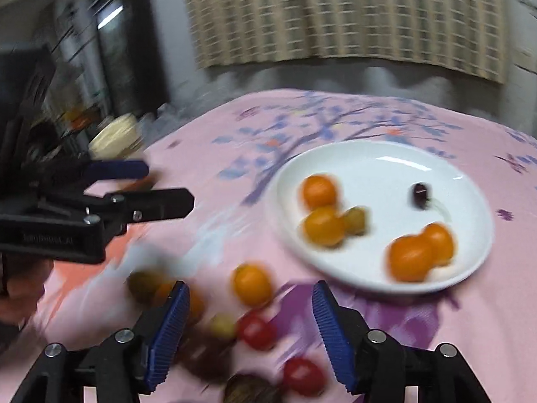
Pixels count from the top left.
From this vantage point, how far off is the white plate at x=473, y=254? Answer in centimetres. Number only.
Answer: 17
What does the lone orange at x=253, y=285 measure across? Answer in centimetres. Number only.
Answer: 3
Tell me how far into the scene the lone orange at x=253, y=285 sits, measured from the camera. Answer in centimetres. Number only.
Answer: 19
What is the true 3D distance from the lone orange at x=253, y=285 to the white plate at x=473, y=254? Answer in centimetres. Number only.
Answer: 20
